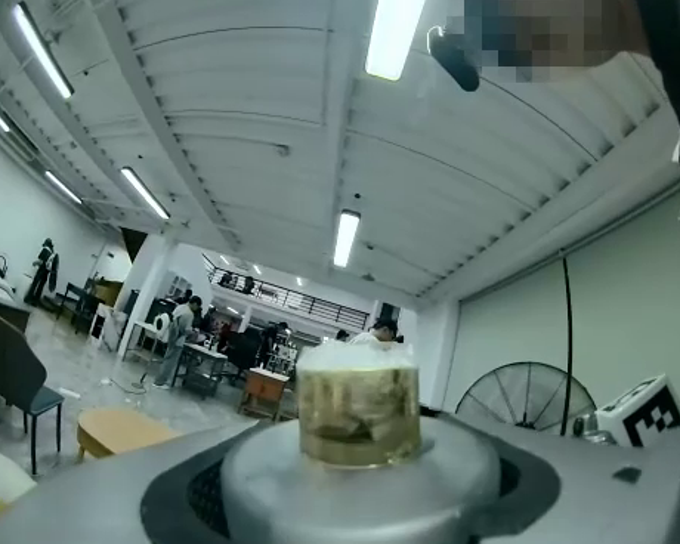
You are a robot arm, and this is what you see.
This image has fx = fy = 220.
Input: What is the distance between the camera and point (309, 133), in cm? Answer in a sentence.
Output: Along the camera's viewing axis, point (309, 133) is 190.4 cm out.
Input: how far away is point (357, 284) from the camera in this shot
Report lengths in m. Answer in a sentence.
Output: In this image, the depth of point (357, 284) is roughly 4.439 m.
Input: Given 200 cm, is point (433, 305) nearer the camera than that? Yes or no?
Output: No
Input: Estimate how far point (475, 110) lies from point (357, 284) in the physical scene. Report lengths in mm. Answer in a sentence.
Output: Taking depth into account, point (357, 284) and point (475, 110) are 3524 mm apart.
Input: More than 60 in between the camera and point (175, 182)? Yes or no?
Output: Yes
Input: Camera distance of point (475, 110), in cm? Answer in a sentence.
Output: Point (475, 110) is at a depth of 127.8 cm.
